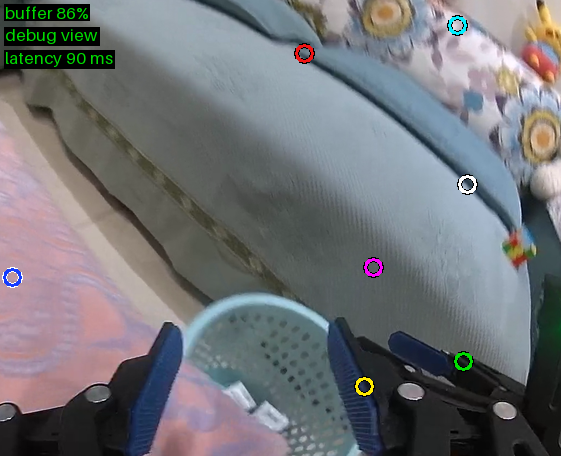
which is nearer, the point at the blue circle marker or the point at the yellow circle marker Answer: The point at the yellow circle marker.
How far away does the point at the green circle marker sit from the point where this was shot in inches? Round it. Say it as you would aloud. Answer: Nine inches.
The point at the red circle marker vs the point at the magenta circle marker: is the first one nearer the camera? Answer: Nope.
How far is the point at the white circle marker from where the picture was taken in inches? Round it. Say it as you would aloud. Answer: Twenty-six inches.
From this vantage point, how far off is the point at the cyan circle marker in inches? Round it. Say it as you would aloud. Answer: Twenty-nine inches.
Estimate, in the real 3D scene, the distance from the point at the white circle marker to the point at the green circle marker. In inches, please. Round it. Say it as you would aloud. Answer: Twenty-three inches.
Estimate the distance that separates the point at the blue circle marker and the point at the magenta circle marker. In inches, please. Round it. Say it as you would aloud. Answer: Seventeen inches.
